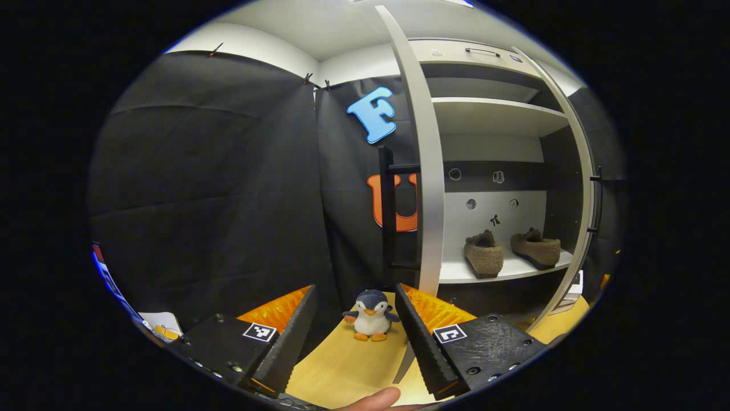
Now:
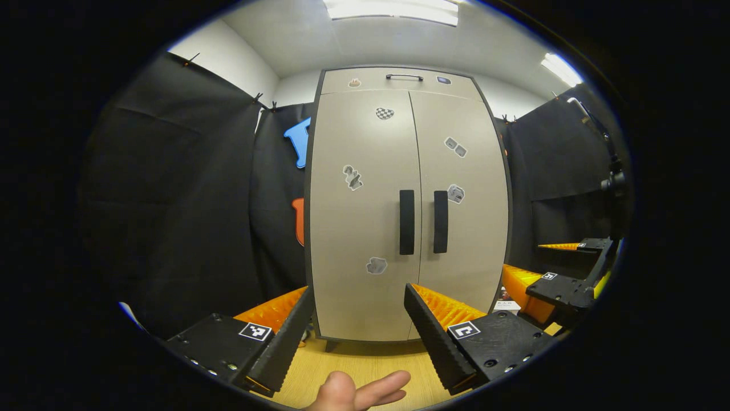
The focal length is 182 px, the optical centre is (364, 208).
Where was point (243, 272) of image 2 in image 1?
[316, 258]
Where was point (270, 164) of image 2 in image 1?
[338, 142]
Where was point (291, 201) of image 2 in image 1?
[366, 179]
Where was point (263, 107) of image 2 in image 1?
[315, 86]
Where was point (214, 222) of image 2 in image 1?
[283, 209]
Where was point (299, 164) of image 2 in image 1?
[370, 140]
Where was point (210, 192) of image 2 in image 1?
[274, 177]
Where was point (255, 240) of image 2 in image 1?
[328, 223]
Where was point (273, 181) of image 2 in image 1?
[344, 160]
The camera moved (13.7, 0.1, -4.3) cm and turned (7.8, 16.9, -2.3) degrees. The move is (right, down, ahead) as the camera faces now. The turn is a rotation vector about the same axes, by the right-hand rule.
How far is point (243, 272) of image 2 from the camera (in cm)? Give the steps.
Match in image 1: (316, 258)
Lens distortion: too large to triangulate
Depth ~ 70.4 cm
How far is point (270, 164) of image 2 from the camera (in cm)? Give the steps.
Match in image 1: (338, 142)
Lens distortion: too large to triangulate
Depth ~ 84.4 cm
